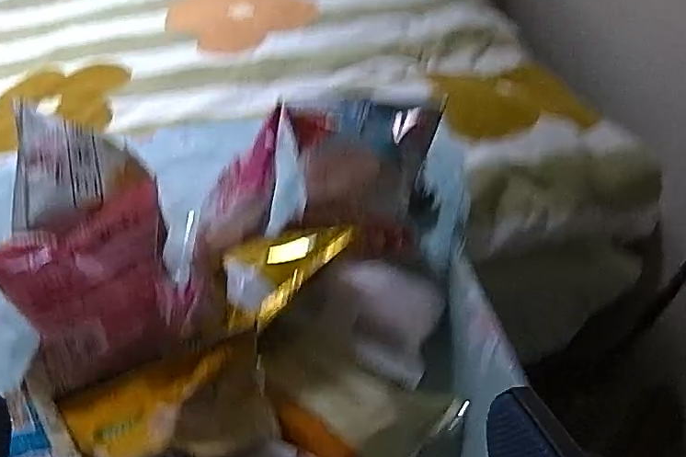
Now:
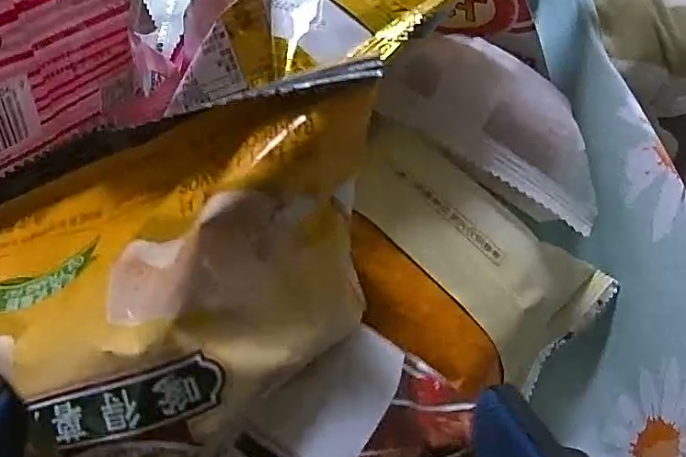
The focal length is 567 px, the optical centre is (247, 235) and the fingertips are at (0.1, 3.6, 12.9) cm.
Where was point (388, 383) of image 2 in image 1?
out of view
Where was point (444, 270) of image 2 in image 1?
[326, 411]
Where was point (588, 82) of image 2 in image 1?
[452, 271]
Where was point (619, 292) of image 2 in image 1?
[467, 411]
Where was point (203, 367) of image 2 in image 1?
[185, 454]
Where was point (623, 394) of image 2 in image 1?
out of view
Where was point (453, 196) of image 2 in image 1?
[334, 370]
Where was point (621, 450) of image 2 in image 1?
out of view
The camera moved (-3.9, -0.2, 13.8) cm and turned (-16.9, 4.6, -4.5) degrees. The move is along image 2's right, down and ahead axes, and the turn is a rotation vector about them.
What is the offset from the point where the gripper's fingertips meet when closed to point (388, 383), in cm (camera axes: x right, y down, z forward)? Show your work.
In image 1: out of view, so can't triangulate
Depth by eye ≈ 11.6 cm
Right of the camera ≈ 3.0 cm
Down from the camera ≈ 3.2 cm
From the fingertips = (right, down, depth) − fingertips = (3.0, 3.2, 11.6) − (0.1, 3.6, 12.9) = (2.9, -0.4, -1.3) cm
Between the fingers? maybe
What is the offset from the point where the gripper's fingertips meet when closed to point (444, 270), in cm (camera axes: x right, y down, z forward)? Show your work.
In image 1: (326, 411)
Lens distortion: small
Corrected for the turn = (326, 411) rotated by (16.9, -4.6, 4.5) degrees = (270, 241)
Shift in x = 270 − 444 = -174 px
Pixels from centre = 270 − 247 = 23 px
Depth = (focal length × move right − pixels from centre × move ahead) / shift = (567 × (-3.9) − 23 × 13.8) / (-174) = (-2211.3 − 317.4) / (-174) = -2528.7 / (-174) = 14.5 cm
Right of the camera ≈ 5.3 cm
Down from the camera ≈ 0.9 cm
From the fingertips = (right, down, depth) − fingertips = (5.3, 0.9, 14.5) − (0.1, 3.6, 12.9) = (5.2, -2.7, 1.6) cm
Between the fingers? no
